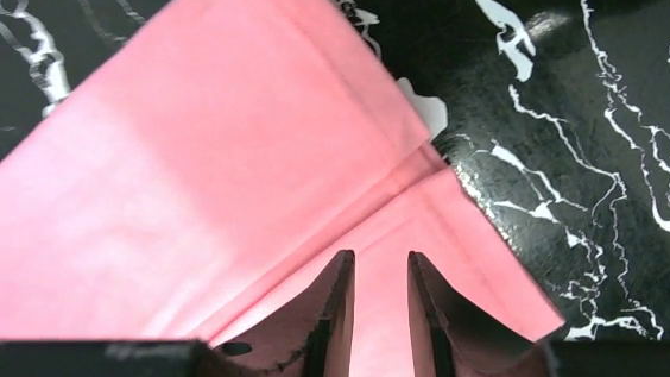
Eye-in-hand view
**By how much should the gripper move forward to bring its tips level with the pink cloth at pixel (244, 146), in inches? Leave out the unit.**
2.9

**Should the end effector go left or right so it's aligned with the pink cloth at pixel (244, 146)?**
left

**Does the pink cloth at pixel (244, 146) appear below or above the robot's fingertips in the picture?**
above

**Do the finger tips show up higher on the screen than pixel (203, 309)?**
yes

